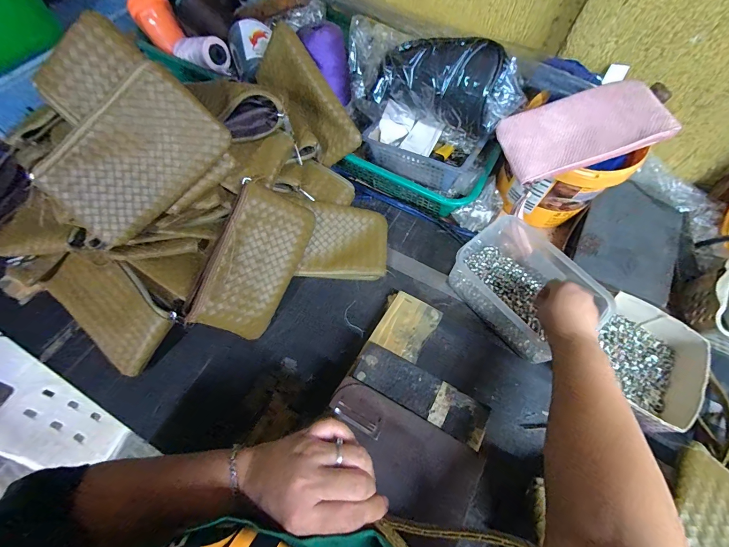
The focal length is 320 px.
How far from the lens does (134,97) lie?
34.9cm

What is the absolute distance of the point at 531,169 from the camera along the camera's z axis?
445 mm

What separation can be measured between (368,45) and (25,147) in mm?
510

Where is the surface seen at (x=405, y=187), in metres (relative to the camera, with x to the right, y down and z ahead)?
(0.071, -0.150, 0.564)

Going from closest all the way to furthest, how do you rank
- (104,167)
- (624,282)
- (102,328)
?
(104,167) → (102,328) → (624,282)

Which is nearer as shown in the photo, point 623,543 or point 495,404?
point 623,543

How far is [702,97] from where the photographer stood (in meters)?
0.474

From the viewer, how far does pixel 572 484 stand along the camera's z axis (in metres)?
0.250

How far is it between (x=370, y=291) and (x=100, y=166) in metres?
0.374

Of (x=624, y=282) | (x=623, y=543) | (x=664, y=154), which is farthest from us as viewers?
(x=664, y=154)

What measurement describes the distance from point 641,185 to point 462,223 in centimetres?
31.4

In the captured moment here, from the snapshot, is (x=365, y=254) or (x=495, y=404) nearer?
(x=495, y=404)

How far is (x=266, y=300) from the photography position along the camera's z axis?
1.489 ft

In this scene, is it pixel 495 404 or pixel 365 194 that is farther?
pixel 365 194

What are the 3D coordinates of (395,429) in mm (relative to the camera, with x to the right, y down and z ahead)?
(34, 173, 358)

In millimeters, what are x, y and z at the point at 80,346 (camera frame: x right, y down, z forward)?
(-406, 105, 463)

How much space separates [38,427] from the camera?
2.691 ft

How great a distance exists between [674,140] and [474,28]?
390 mm

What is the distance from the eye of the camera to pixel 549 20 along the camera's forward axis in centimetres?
53.0

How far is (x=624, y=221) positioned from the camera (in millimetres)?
548

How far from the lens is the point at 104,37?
1.136ft

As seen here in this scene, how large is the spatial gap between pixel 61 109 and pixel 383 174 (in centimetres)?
42.6

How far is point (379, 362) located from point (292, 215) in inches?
9.09
